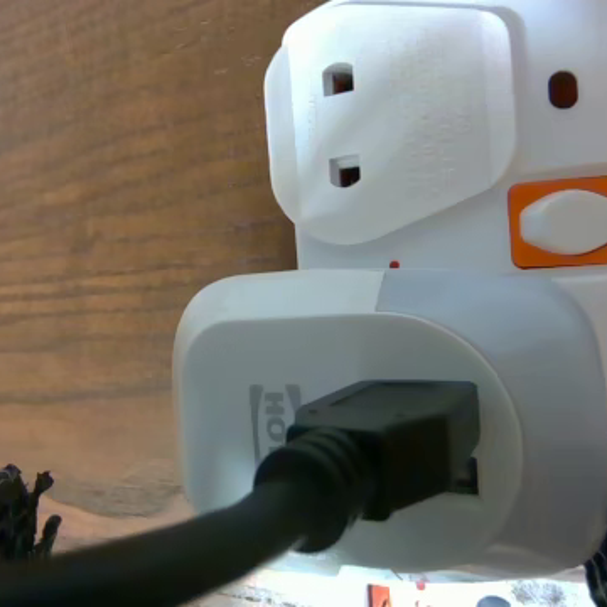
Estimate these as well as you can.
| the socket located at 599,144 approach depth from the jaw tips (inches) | 1.0 |
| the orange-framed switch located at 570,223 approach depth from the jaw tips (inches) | 0.9 |
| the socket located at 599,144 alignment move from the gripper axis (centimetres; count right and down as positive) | [5.7, -5.7] |
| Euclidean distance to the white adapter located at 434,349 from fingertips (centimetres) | 4.2 |
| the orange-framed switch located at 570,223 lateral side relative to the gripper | right |
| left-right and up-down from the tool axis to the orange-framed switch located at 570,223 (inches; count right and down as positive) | [2.0, -1.7] |
